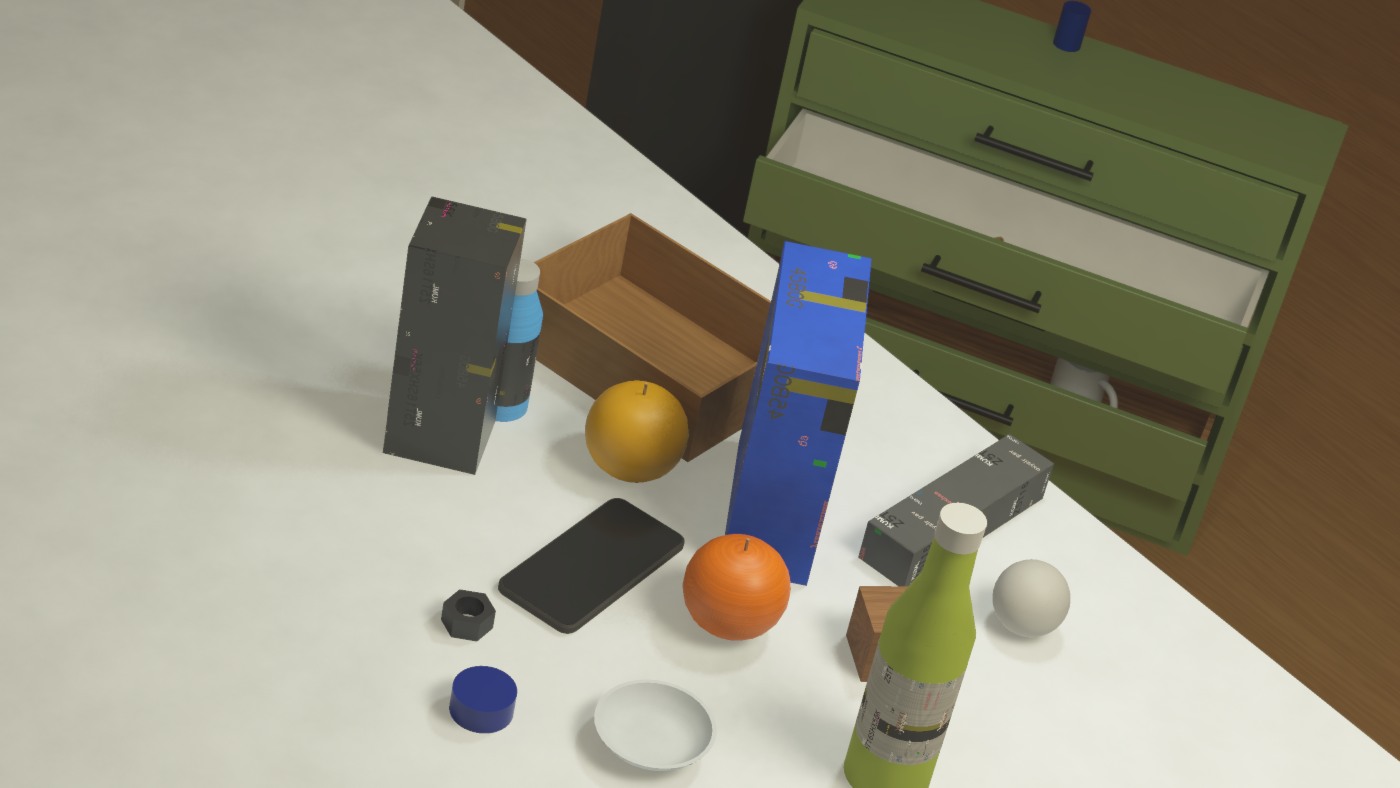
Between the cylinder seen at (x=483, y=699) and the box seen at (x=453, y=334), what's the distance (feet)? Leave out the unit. 0.9
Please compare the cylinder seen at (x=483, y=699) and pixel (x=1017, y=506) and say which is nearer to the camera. cylinder seen at (x=483, y=699)
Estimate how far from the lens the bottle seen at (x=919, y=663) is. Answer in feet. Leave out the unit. 5.6
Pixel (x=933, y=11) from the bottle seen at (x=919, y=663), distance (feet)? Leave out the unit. 5.5
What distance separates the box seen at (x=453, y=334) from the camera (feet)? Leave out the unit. 6.2
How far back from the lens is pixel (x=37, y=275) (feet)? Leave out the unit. 6.8
